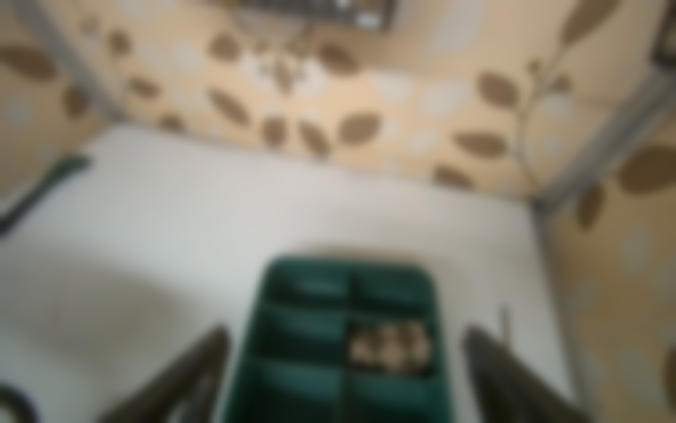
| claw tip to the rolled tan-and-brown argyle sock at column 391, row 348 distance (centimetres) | 22.7 |
